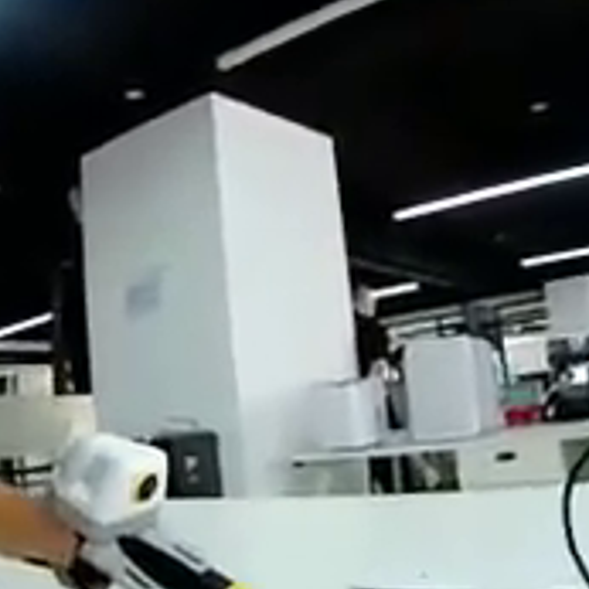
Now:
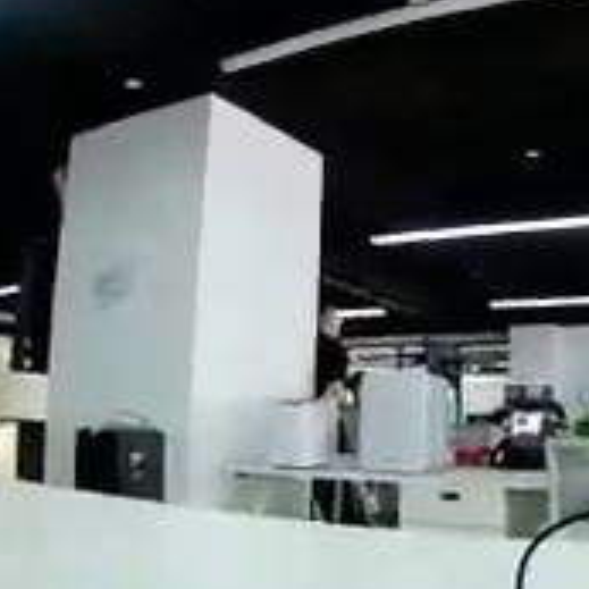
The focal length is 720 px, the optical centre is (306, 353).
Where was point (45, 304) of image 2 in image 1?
[80, 327]
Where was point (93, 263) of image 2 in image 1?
[121, 279]
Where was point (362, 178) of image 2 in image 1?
[375, 156]
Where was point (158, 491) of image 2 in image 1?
[216, 490]
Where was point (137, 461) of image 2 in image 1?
[193, 465]
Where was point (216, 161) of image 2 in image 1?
[227, 160]
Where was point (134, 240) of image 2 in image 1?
[157, 249]
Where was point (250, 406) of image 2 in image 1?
[296, 396]
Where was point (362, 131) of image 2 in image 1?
[368, 109]
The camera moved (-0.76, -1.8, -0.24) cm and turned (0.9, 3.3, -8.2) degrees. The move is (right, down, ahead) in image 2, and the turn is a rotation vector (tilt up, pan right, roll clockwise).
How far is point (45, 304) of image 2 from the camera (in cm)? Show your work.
Match in image 1: (80, 327)
Lens distortion: too large to triangulate
Depth ≈ 401.6 cm
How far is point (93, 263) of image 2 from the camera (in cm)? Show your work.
Match in image 1: (121, 279)
Lens distortion: too large to triangulate
Depth ≈ 375.2 cm
